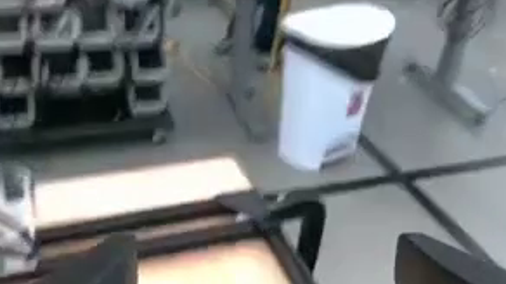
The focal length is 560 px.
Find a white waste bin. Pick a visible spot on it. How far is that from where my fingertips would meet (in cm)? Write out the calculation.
Where the fingertips would meet: at (265, 256), depth: about 10.9 cm
White waste bin: at (337, 35), depth: about 210.4 cm
Forward = object depth - fingertip depth = 210.4 - 10.9 = 199.5 cm
Right of the fingertips: about 46.5 cm
Down from the fingertips: about -48.9 cm
Straight-line distance = sqrt(forward^2 + right^2 + down^2) = sqrt(199.5^2 + 46.5^2 + (-48.9)^2) = 210.6 cm
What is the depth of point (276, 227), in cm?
71.6
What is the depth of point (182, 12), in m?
4.025
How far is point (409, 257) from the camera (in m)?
0.101
